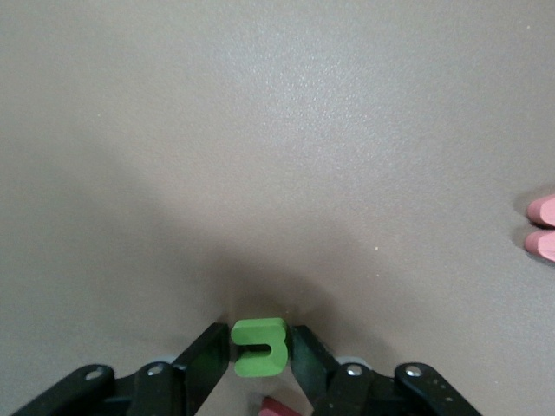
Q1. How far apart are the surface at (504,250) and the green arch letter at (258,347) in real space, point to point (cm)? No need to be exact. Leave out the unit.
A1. 12

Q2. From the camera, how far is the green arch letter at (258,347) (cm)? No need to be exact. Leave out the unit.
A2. 15

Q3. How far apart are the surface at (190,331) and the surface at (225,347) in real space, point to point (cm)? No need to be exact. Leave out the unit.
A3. 2

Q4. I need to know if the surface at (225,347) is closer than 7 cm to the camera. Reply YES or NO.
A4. NO

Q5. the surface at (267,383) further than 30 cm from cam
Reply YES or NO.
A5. NO

